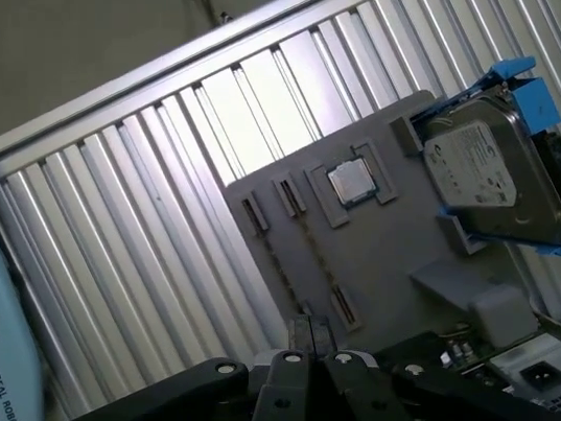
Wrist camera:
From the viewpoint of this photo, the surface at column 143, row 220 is 37.8 cm away.
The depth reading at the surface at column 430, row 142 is 33.0 cm.
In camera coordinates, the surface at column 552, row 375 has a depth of 33.9 cm.
